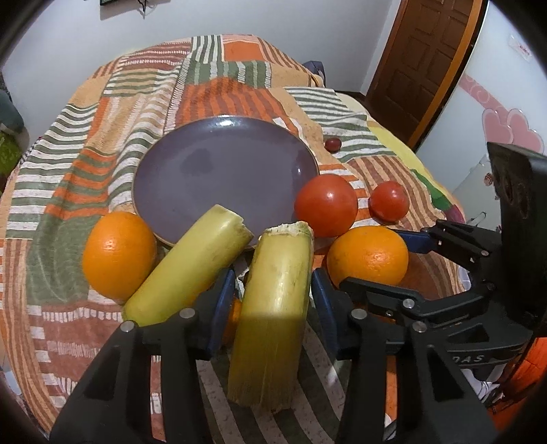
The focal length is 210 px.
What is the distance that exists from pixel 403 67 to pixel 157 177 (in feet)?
7.24

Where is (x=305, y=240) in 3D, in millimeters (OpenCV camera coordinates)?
(18, 12, 121)

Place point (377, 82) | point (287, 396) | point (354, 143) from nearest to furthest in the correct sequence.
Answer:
point (287, 396) < point (354, 143) < point (377, 82)

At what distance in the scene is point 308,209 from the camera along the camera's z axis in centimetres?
14.9

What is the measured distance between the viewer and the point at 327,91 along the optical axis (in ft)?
1.30

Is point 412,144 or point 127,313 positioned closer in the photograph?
point 127,313

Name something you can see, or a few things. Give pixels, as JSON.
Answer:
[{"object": "panelled wooden door", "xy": [427, 51]}]

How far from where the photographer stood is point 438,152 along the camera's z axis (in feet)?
3.07

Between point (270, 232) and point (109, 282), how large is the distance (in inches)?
4.42

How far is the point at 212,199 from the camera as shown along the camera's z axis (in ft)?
0.65

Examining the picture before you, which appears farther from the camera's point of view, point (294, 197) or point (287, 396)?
point (294, 197)

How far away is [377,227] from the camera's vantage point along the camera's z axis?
0.15 metres

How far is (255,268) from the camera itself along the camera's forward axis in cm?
11.5

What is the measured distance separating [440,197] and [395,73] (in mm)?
1977

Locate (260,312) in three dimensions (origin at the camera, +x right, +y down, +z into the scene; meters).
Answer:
(-0.007, 0.046, 0.097)

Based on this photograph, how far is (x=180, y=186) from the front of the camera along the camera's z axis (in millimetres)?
198

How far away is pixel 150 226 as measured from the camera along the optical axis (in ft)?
0.52

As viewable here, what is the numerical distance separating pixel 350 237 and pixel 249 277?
78 mm
